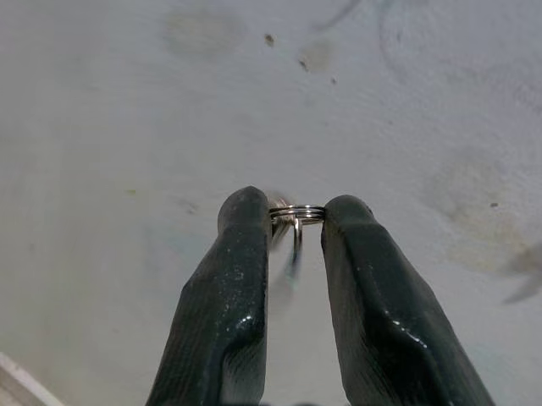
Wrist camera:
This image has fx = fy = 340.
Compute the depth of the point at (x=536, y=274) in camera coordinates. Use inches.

9.3

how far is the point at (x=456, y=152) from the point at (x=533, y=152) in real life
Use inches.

1.7

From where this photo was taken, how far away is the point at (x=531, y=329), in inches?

9.8

